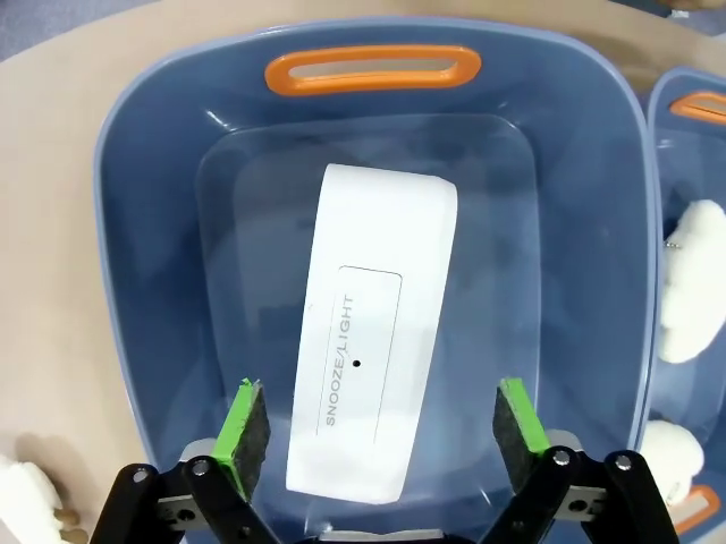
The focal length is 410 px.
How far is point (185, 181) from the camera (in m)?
0.188
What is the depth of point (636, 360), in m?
0.143
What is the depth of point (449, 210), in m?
0.140
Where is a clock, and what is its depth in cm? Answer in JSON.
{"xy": [369, 340], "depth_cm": 14.2}
